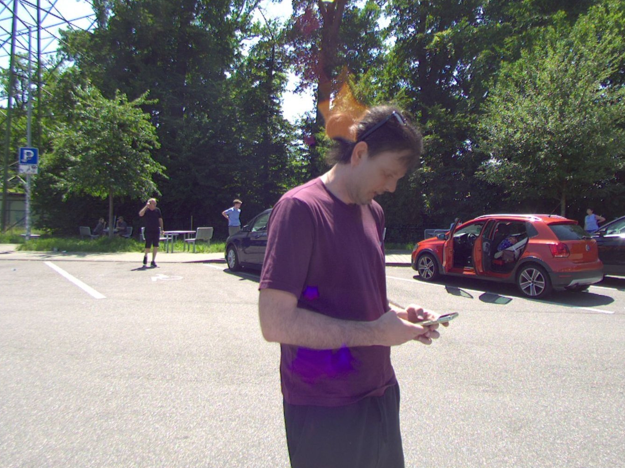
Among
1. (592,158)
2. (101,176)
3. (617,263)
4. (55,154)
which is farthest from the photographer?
(55,154)

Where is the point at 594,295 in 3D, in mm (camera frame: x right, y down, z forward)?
(5179, 1071, 8606)

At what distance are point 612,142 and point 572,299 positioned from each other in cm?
982

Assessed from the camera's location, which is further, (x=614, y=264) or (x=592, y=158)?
(x=592, y=158)

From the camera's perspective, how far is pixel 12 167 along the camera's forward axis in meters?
16.5

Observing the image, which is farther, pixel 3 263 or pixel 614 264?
pixel 3 263

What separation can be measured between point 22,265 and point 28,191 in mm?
21668

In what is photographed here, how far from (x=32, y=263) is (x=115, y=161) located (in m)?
6.12

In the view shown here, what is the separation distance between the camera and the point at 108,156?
17.9m

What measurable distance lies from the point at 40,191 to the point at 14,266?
805 inches

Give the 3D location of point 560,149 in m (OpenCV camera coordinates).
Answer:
(9.22, -3.07, 17.18)

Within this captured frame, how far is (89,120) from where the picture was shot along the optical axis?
1858 cm

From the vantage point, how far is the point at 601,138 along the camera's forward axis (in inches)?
620

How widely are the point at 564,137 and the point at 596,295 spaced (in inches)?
393

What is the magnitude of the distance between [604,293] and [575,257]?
132 cm

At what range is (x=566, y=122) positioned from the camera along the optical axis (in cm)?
1748

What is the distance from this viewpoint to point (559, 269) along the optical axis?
26.4ft

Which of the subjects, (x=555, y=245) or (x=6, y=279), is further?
(x=6, y=279)

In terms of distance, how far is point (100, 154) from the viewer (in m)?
18.2

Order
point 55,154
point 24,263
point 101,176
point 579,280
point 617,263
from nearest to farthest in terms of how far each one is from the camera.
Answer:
point 579,280 < point 617,263 < point 24,263 < point 101,176 < point 55,154

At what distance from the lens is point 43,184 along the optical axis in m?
29.5

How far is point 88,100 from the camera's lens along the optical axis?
692 inches

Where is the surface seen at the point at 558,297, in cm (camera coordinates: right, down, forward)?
(433, 107, 826)
